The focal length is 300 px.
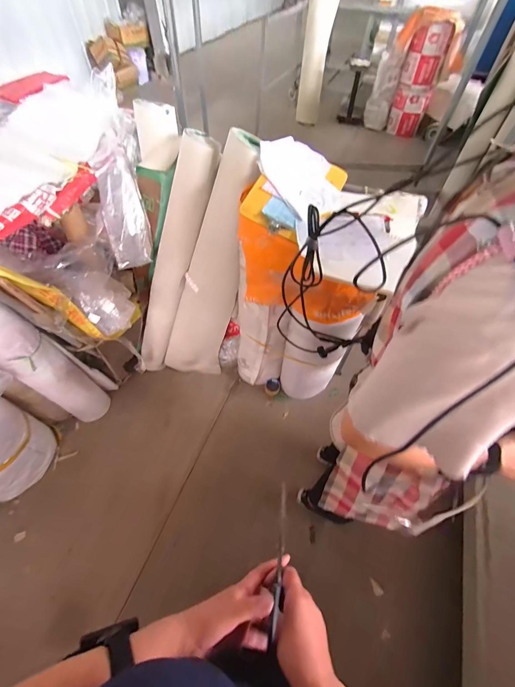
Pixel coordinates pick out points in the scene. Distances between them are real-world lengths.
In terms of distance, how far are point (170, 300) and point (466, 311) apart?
1.24 m

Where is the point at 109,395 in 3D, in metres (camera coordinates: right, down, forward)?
(-0.765, 0.272, 1.534)

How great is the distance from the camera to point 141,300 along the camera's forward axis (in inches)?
53.46

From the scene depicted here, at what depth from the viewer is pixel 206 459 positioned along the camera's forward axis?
55.05 inches

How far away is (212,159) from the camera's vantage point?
96.8 centimetres

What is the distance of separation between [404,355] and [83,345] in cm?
120.7

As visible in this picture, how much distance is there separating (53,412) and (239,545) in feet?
3.42

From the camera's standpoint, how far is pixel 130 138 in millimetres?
1080

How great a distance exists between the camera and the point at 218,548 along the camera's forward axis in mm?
1253

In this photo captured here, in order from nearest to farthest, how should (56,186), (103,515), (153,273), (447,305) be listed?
(447,305) → (56,186) → (153,273) → (103,515)

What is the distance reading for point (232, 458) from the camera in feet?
4.65

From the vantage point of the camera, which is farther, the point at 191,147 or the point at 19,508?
the point at 19,508

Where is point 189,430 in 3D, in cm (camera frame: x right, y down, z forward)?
(-36.2, 46.4, 158.2)

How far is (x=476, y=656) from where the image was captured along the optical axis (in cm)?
94.5

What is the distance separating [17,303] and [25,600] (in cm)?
127.6

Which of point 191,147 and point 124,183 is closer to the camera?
point 191,147

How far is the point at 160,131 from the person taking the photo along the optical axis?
3.310 feet

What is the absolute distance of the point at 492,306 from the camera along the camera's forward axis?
0.26 m

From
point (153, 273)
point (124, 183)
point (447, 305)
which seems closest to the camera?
point (447, 305)

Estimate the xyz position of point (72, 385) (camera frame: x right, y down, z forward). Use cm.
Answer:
(-78.6, 17.6, 125.8)

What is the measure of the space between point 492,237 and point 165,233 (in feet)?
3.66

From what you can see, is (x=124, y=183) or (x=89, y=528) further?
(x=89, y=528)

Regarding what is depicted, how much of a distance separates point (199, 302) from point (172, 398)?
60.6cm
